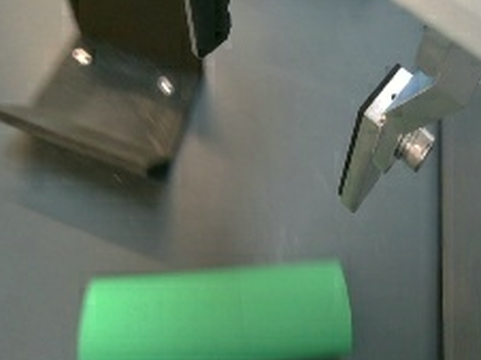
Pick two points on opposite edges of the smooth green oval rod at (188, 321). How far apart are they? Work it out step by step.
Real size: about 14.8 cm
Edge pixels: (80, 331), (347, 307)
Size in pixels = sqrt((347 - 80)^2 + (331 - 307)^2) = 268 px
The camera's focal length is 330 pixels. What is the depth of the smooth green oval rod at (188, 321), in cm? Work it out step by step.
Distance from the camera = focal length * real size / size in pixels = 330 * 14.8 / 268 = 18.2 cm
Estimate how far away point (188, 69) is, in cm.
28.8
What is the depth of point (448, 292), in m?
0.221
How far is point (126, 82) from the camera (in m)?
0.277
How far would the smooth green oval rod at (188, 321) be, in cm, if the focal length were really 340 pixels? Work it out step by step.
Distance from the camera = focal length * real size / size in pixels = 340 * 14.8 / 268 = 18.8 cm
